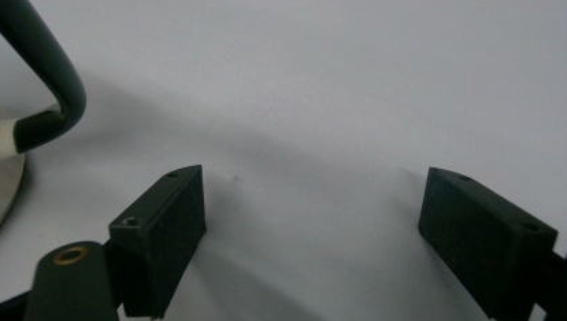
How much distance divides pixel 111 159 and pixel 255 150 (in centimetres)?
5.6

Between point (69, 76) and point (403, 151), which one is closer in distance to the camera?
point (69, 76)

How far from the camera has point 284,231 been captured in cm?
10.1

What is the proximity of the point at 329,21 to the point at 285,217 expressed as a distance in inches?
4.31

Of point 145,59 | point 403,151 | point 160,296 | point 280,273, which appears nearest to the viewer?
point 160,296

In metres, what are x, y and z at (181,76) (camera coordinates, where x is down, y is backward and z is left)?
(-0.039, -0.136, 0.047)

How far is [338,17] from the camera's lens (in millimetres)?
158

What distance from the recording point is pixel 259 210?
0.104m

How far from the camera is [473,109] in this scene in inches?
5.00

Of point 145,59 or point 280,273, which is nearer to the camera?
point 280,273

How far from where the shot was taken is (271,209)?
0.105 m

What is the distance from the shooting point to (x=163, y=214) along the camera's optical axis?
63 mm

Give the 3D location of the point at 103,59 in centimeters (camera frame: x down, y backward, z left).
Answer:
(-4.8, -14.2, 8.7)

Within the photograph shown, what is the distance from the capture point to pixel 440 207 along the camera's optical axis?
79 mm

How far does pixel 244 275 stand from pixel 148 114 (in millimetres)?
78

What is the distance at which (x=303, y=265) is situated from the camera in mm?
95

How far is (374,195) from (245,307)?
5.7cm

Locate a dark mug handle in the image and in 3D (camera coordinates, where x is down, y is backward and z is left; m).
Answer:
(48, 78), at (-0.020, -0.074, 0.059)
